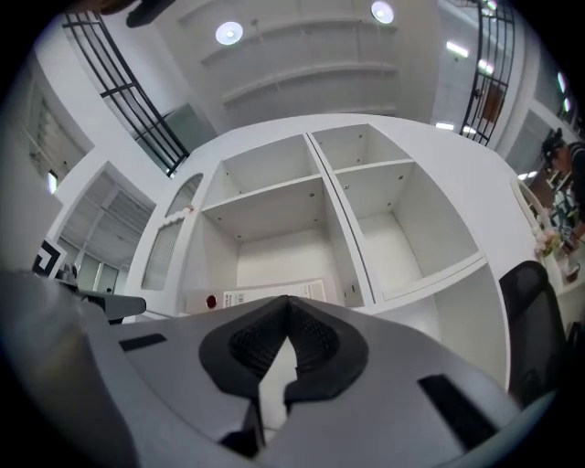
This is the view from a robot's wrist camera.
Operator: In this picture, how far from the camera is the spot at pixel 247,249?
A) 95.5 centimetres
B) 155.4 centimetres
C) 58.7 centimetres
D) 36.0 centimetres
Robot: C
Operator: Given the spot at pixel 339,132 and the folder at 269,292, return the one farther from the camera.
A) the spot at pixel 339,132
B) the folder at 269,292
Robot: A
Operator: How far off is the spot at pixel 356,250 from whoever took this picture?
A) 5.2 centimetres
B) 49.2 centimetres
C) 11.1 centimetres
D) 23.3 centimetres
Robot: D
